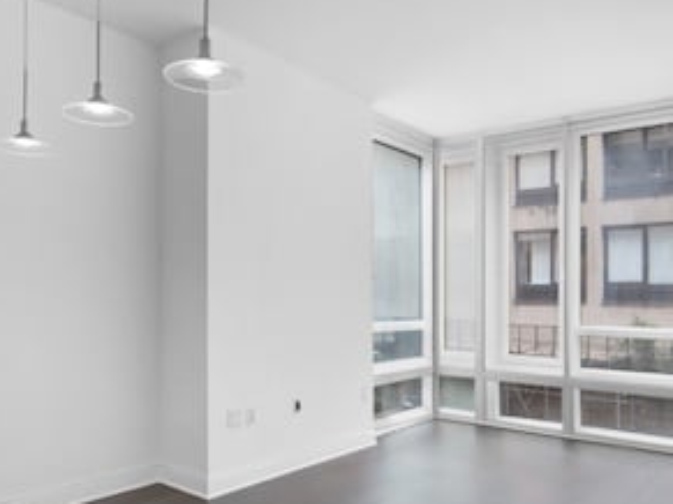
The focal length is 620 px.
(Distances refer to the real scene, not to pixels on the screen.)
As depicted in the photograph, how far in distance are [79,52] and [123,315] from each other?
1680mm

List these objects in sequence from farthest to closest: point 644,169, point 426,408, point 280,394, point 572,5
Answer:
point 426,408 → point 644,169 → point 280,394 → point 572,5

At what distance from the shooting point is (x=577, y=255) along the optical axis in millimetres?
5696

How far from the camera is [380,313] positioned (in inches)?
234

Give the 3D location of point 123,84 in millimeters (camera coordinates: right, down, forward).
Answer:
(-1406, -1098, 4270)

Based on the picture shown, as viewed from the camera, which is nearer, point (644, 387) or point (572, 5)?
point (572, 5)

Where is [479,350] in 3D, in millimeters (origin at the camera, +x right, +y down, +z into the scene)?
(1462, 1012, 6172)

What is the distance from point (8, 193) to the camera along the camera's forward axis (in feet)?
12.0

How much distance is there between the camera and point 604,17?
3753mm

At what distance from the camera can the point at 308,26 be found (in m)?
4.05

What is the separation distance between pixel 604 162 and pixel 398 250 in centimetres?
209

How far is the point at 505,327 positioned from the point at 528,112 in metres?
2.11

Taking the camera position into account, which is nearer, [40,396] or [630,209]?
[40,396]

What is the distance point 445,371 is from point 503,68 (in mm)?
3169

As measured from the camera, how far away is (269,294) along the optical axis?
4470mm

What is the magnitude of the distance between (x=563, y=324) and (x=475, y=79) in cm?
243

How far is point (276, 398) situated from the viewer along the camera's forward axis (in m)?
4.46

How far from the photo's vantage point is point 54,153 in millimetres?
3873

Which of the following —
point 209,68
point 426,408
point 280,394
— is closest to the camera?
point 209,68

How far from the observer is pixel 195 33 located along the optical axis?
13.6 ft

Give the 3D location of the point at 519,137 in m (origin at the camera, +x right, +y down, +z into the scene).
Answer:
(1.82, -1.11, 6.16)

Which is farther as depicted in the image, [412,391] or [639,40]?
[412,391]

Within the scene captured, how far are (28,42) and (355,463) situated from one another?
358 cm
